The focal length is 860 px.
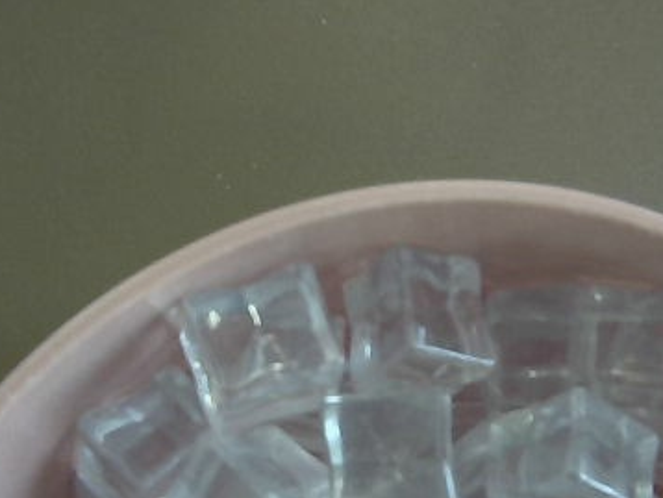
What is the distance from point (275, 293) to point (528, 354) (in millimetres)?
52

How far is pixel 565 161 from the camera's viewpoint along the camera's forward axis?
0.829 ft

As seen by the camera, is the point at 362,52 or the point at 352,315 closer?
the point at 352,315

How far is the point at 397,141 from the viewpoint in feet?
0.813

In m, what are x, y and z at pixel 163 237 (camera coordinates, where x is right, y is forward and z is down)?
(-0.046, 0.235, -0.003)

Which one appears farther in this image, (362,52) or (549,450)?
(362,52)

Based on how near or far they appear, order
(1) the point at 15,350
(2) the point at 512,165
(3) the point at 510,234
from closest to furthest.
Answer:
(3) the point at 510,234, (1) the point at 15,350, (2) the point at 512,165

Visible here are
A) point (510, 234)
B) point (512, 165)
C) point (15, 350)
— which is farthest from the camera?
point (512, 165)

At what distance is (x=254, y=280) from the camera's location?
0.156 meters

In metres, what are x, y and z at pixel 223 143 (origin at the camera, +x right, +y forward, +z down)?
(-0.030, 0.242, -0.029)

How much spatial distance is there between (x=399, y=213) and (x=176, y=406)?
5.8cm

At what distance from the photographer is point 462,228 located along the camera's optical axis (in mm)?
154

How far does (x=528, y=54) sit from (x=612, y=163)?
40 millimetres

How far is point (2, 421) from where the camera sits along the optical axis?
13.3 cm

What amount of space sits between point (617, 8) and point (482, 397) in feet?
0.489

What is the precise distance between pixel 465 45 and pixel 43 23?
0.392ft

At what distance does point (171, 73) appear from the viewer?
0.244 meters

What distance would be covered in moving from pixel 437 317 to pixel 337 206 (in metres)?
0.037

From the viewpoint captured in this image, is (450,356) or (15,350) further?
(15,350)

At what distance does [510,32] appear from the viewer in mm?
258

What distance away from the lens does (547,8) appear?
0.261m

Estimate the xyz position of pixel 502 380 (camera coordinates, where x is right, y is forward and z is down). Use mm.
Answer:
(34, 169, 26)

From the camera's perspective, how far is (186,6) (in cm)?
24.8
